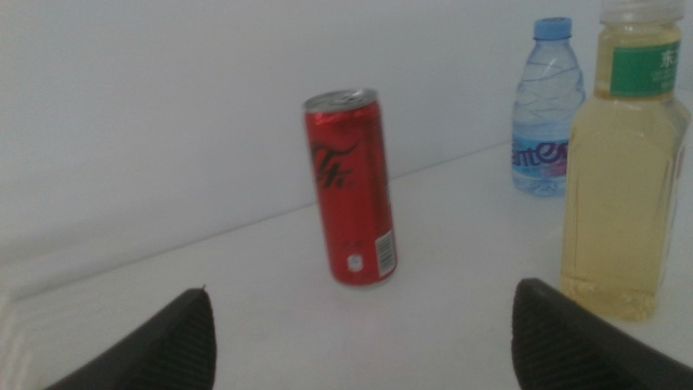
Fingertips: closer than 32 cm to the slim red can? Yep.
Do we move right or left to line up with the yellowish tea bottle? Reply in plain English. With the gripper as reference, the yellowish tea bottle sits to the right.
tcp to the yellowish tea bottle along the approach axis, how far
I need it in cm. A rough figure will do. Reply in plain English. Moving straight along its axis, the tool tip reaches the level of the yellowish tea bottle after 16 cm.
